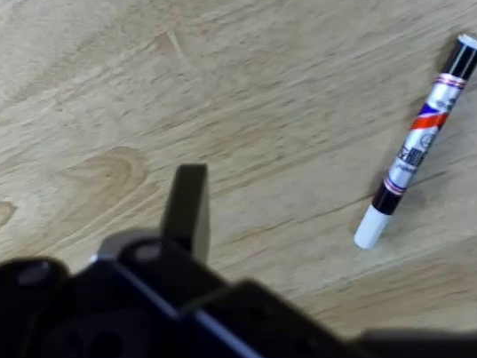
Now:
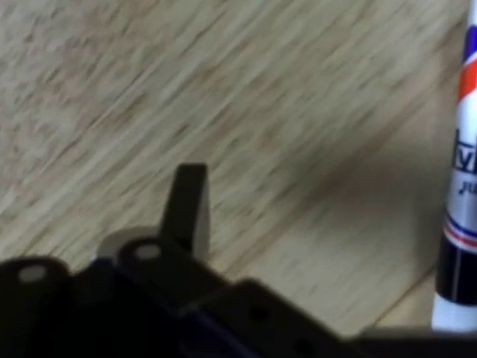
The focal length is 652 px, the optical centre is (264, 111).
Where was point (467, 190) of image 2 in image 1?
[399, 167]
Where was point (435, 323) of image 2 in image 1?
[367, 216]
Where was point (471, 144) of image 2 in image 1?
[408, 149]
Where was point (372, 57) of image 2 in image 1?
[382, 98]
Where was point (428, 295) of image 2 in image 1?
[368, 204]
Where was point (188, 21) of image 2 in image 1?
[311, 58]
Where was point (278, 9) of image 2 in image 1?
[350, 66]
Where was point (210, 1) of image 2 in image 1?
[323, 53]
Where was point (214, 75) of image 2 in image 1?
[313, 83]
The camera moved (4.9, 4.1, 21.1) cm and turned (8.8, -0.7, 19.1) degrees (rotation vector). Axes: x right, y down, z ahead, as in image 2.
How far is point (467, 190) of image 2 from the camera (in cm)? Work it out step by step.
In image 1: (399, 167)
Lens distortion: small
With the camera's turn undone = (399, 167) rotated by (-8.8, 0.7, -19.1) degrees = (438, 218)
Shift in x = 438 - 467 = -29 px
Pixels from centre = 438 - 264 = 174 px
Depth = (focal length * move right - pixels from centre * move ahead) / shift = (652 * 4.9 - 174 * 21.1) / (-29) = (3194.8 - 3671.4) / (-29) = -476.6 / (-29) = 16.4 cm
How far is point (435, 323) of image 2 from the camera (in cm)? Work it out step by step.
In image 1: (367, 216)
Lens distortion: small
With the camera's turn undone = (367, 216) rotated by (-8.8, 0.7, -19.1) degrees = (425, 278)
Shift in y = 278 - 323 = -45 px
Pixels from centre = 278 - 111 = 167 px
Depth = (focal length * move down - pixels from centre * move ahead) / shift = (652 * 4.1 - 167 * 21.1) / (-45) = (2673.2 - 3523.7) / (-45) = -850.5 / (-45) = 18.9 cm
